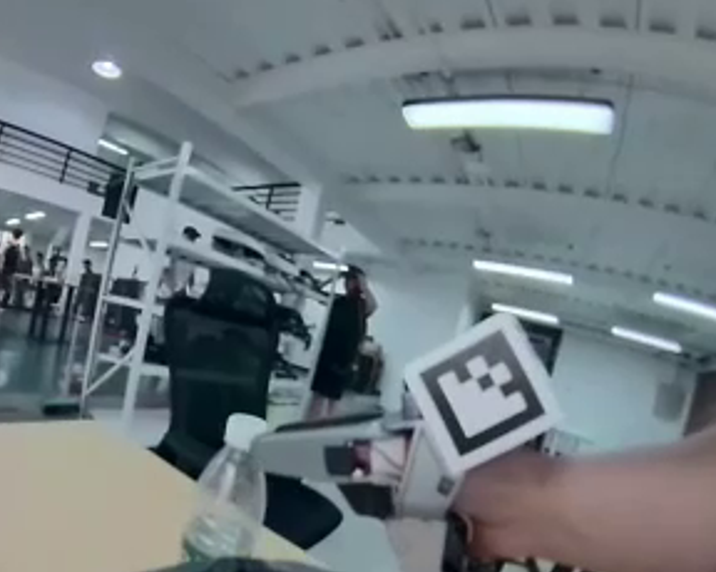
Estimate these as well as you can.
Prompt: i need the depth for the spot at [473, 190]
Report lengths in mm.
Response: ~3740 mm

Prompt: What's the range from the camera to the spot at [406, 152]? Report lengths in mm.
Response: ~3482 mm

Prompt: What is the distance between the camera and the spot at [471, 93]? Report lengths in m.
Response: ~2.50 m

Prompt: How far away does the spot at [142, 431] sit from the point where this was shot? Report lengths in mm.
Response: ~1984 mm

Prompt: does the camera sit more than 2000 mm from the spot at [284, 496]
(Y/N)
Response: N

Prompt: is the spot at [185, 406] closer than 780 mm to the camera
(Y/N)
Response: N

